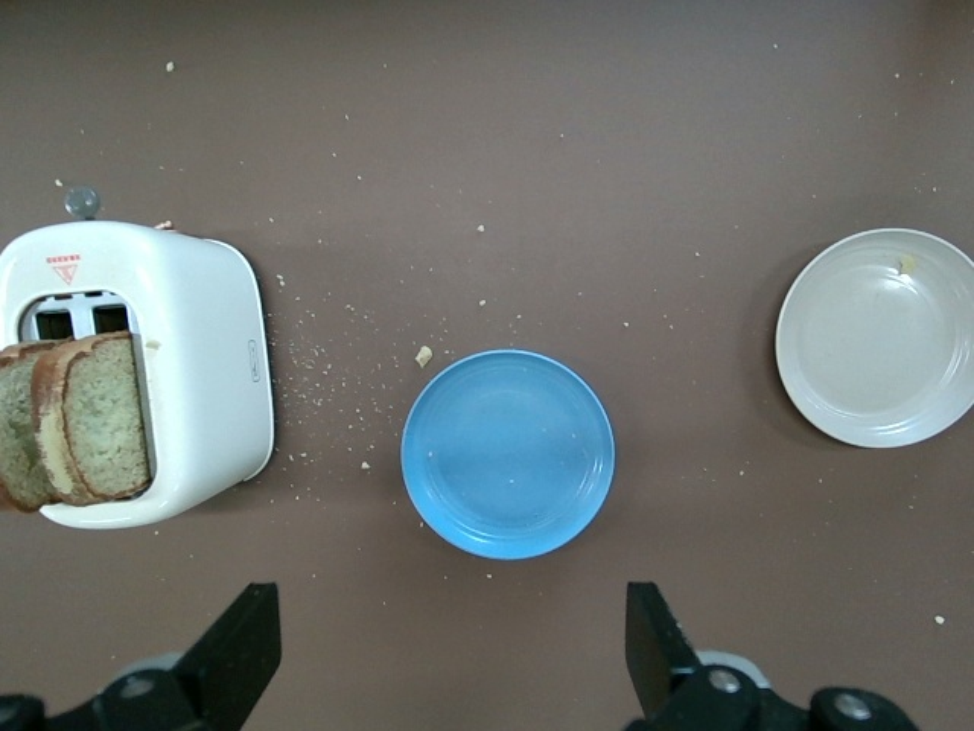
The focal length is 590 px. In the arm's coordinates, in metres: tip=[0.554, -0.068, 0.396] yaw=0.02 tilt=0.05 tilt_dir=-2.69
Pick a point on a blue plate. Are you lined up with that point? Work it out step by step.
Blue plate: pixel (509, 448)
Spot straight below the gripper: (502, 391)
Offset right in the image ~ 0.006 m
Offset up in the image ~ -0.055 m
Image right, in the arm's axes = (cos(yaw), sin(yaw)) = (cos(0.02), sin(0.02)) = (1.000, 0.020)
Image up, in the arm's axes = (-sin(yaw), cos(yaw)) = (-0.020, 1.000)
Move = offset right * image right + offset up * image up = 0.006 * (1.000, 0.020) + (-0.055) * (-0.020, 1.000) = (0.007, -0.055) m
Target = tip + move = (0.554, -0.068) + (0.007, -0.055) = (0.561, -0.123) m
Distance to move = sqrt(0.007**2 + (-0.055)**2) = 0.055 m
Lined up (within 0.02 m)? 0.055 >= 0.02, so no
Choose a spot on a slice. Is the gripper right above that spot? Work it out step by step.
Slice: pixel (89, 430)
Spot straight below the gripper: (502, 391)
Offset right in the image ~ -0.253 m
Offset up in the image ~ 0.007 m, after correcting for the viewing angle (in raw pixels, the point is below the landing spot)
Image right, in the arm's axes = (cos(yaw), sin(yaw)) = (cos(0.02), sin(0.02)) = (1.000, 0.020)
Image up, in the arm's axes = (-sin(yaw), cos(yaw)) = (-0.020, 1.000)
Move = offset right * image right + offset up * image up = -0.253 * (1.000, 0.020) + 0.007 * (-0.020, 1.000) = (-0.253, 0.002) m
Target = tip + move = (0.554, -0.068) + (-0.253, 0.002) = (0.301, -0.066) m
Distance to move = sqrt((-0.253)**2 + 0.002**2) = 0.253 m
Lined up (within 0.02 m)? 0.253 >= 0.02, so no
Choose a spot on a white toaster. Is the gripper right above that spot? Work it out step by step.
White toaster: pixel (82, 277)
Spot straight below the gripper: (502, 391)
Offset right in the image ~ -0.285 m
Offset up in the image ~ 0.105 m
Image right, in the arm's axes = (cos(yaw), sin(yaw)) = (cos(0.02), sin(0.02)) = (1.000, 0.020)
Image up, in the arm's axes = (-sin(yaw), cos(yaw)) = (-0.020, 1.000)
Move = offset right * image right + offset up * image up = -0.285 * (1.000, 0.020) + 0.105 * (-0.020, 1.000) = (-0.287, 0.099) m
Target = tip + move = (0.554, -0.068) + (-0.287, 0.099) = (0.267, 0.031) m
Distance to move = sqrt((-0.287)**2 + 0.099**2) = 0.304 m
Lined up (within 0.02 m)? 0.304 >= 0.02, so no
